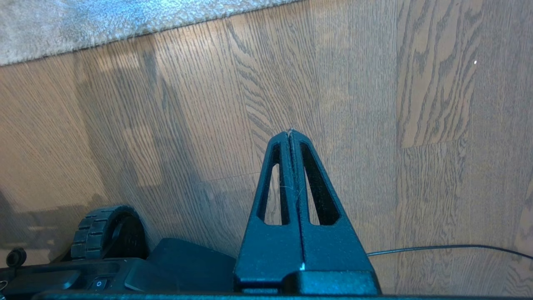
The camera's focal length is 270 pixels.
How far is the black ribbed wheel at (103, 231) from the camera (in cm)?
48.4
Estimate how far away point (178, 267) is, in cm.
47.9
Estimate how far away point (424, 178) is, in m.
0.503
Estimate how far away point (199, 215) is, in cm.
55.4
